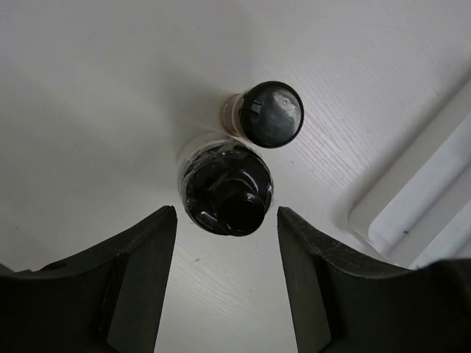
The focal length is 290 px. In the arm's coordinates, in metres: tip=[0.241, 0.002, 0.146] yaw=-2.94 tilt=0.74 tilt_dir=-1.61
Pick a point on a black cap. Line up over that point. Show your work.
Black cap: pixel (272, 109)
Where the gripper would land: (226, 211)
Error right in the image ≈ 0.035 m
Error up in the image ≈ 0.054 m
Image right, in the arm's axes = (cos(yaw), sin(yaw)) = (cos(-2.94), sin(-2.94)) = (-0.980, -0.200)
Image up, in the arm's axes = (-sin(yaw), cos(yaw)) = (0.200, -0.980)
Move = error right × image right + error up × image up = 0.035 × (-0.980, -0.200) + 0.054 × (0.200, -0.980) = (-0.024, -0.060) m
New position = tip + move = (0.241, 0.002) + (-0.024, -0.060) = (0.217, -0.058) m
Length of the move = √((-0.024)² + (-0.060)²) = 0.065 m
Lined up already (within 0.02 m)? 0.065 ≥ 0.02, so no
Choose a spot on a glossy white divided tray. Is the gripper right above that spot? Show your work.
Glossy white divided tray: pixel (414, 216)
Where the gripper would land: (226, 211)
Error right in the image ≈ 0.247 m
Error up in the image ≈ -0.060 m
Image right, in the arm's axes = (cos(yaw), sin(yaw)) = (cos(-2.94), sin(-2.94)) = (-0.980, -0.200)
Image up, in the arm's axes = (-sin(yaw), cos(yaw)) = (0.200, -0.980)
Move = error right × image right + error up × image up = 0.247 × (-0.980, -0.200) + (-0.060) × (0.200, -0.980) = (-0.254, 0.009) m
New position = tip + move = (0.241, 0.002) + (-0.254, 0.009) = (-0.013, 0.011) m
Length of the move = √((-0.254)² + 0.009²) = 0.254 m
Lined up (within 0.02 m)? 0.254 ≥ 0.02, so no
